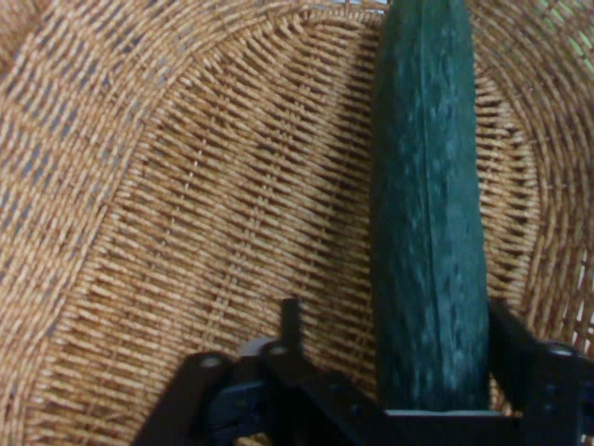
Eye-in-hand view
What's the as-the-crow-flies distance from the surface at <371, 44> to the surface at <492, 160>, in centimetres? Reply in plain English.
The distance of the surface at <371, 44> from the surface at <492, 160> is about 6.9 cm.

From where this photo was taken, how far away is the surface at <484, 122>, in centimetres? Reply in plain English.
Looking through the camera, the surface at <484, 122> is about 23.5 cm away.

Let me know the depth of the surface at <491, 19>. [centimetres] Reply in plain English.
The surface at <491, 19> appears at a camera distance of 22.6 cm.

